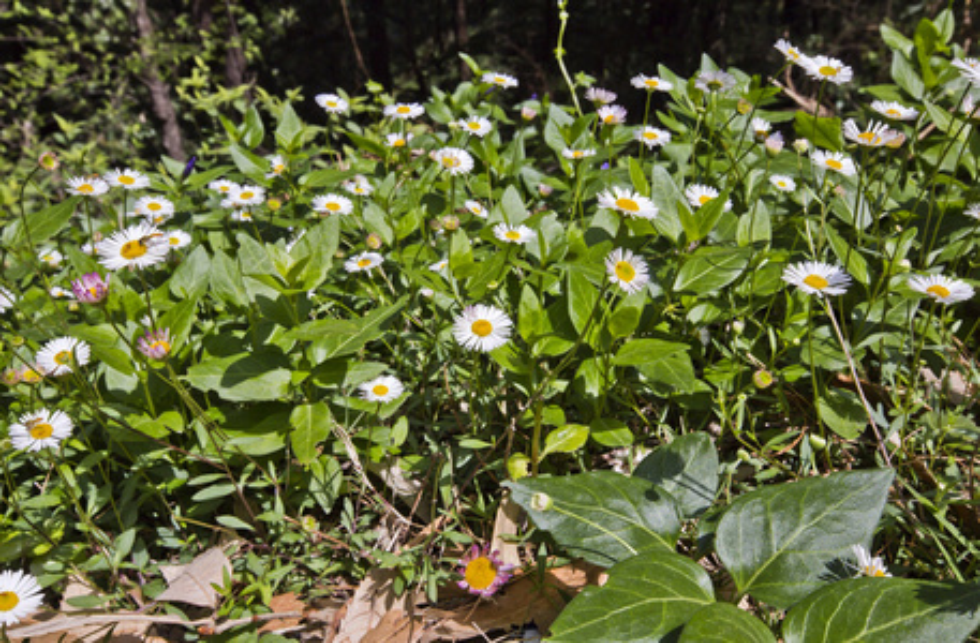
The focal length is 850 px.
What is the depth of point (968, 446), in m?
0.308
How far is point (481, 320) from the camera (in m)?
0.310
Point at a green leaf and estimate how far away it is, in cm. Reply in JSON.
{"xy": [798, 532], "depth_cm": 24.9}
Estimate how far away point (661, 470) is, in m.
0.282
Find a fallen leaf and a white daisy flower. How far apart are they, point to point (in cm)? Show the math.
Fallen leaf: at (196, 579), depth ≈ 29.0 cm
White daisy flower: at (131, 247), depth ≈ 30.2 cm
Offset across the image ≈ 11.7 cm
Depth offset = 30.2 - 29.0 = 1.2 cm
Straight-line distance = √(offset across the image² + depth offset²) = √(11.7² + 1.2²) = 11.8 cm
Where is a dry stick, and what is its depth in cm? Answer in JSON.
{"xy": [858, 384], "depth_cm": 28.7}
